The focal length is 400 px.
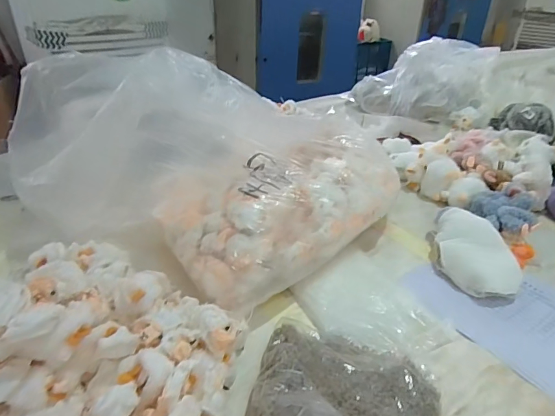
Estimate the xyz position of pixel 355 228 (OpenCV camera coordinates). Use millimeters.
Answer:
(128, 34, 651)

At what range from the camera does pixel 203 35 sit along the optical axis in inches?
102.10

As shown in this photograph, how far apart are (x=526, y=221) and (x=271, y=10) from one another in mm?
1864

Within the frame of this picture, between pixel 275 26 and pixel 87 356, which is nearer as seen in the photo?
pixel 87 356

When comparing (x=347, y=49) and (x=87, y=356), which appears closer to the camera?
(x=87, y=356)

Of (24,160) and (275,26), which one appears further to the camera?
(275,26)

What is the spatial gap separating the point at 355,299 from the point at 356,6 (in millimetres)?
2174

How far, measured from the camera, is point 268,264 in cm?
57.7

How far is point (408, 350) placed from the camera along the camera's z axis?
53.2 cm

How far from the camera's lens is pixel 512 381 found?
48.5cm

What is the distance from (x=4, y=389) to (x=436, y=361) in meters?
0.47

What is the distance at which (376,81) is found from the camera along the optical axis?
1.31 m

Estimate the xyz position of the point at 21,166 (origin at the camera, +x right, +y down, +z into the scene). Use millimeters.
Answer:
(-398, -64, 651)

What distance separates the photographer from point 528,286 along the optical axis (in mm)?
635

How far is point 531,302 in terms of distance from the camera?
0.60 m

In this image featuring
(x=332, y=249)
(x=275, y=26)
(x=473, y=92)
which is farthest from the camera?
(x=275, y=26)

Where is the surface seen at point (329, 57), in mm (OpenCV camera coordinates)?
(330, -947, 2507)

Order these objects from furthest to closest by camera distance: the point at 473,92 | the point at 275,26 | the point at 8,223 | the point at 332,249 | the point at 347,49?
the point at 347,49 > the point at 275,26 > the point at 473,92 > the point at 8,223 > the point at 332,249

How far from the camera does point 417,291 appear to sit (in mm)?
612

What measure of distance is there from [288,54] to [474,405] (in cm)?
216.6

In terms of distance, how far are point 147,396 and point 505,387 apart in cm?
41.8

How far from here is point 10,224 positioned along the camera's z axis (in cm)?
74.7

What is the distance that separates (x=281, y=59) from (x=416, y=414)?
2.15 meters
